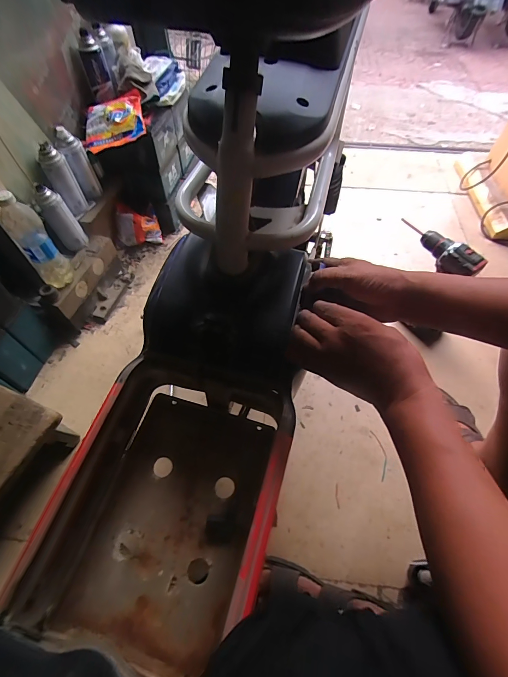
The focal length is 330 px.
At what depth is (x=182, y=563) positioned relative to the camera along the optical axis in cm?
45.6

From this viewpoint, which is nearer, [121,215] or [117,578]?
[117,578]

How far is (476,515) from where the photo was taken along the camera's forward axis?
0.793 feet

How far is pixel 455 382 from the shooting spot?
778 millimetres

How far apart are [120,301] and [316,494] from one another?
705 mm

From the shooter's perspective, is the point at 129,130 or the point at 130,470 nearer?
the point at 130,470

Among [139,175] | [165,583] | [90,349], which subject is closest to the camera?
[165,583]

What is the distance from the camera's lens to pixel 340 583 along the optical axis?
0.574 meters

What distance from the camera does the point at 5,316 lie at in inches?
27.00

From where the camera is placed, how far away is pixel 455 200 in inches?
47.76

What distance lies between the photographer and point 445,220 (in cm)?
116.1

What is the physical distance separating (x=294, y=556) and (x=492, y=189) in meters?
1.349

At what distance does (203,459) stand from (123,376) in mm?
189

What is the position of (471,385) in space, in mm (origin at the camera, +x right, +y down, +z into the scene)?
(509, 109, 767)

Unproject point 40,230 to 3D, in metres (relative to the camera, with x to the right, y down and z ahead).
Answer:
(-0.458, -0.232, 0.701)

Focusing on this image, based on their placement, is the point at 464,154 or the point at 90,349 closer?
the point at 90,349

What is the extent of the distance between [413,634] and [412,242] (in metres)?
1.034

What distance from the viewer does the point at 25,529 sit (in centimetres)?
63.8

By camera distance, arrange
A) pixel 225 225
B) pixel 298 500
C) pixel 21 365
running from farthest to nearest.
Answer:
pixel 21 365, pixel 298 500, pixel 225 225

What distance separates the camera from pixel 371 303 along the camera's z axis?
41.5cm

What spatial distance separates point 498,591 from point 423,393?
14.9 centimetres

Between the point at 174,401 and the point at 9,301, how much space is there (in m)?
0.436

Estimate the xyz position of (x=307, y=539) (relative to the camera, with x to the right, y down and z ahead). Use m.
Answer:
(0.100, 0.377, 0.615)
